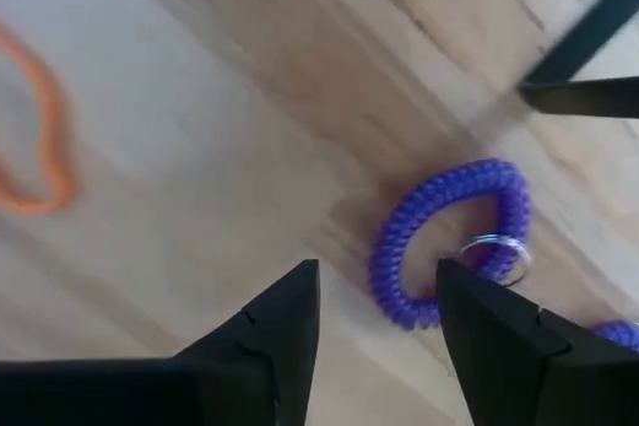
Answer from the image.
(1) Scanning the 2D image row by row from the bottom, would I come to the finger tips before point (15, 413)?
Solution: No.
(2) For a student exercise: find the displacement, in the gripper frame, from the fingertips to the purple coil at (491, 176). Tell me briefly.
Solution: Head 3.4 centimeters right, 2.1 centimeters up and 2.3 centimeters forward.
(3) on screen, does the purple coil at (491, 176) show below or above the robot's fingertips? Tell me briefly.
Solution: In the photo, the purple coil at (491, 176) is above the robot's fingertips.
